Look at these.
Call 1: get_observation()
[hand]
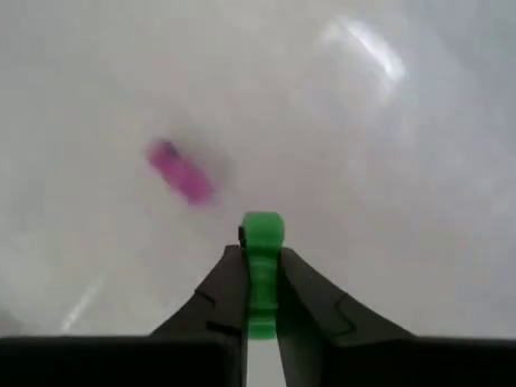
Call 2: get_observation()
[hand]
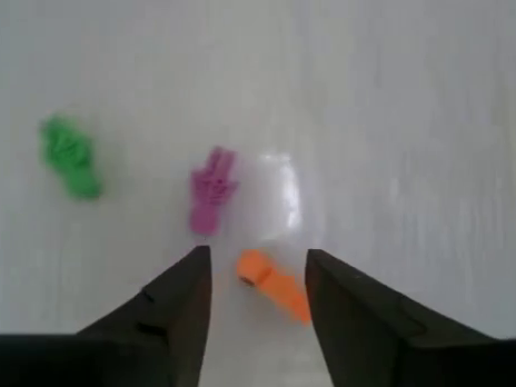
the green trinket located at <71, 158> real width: 2.0 cm
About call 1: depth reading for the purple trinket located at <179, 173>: 16.3 cm
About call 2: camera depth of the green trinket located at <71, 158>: 14.3 cm
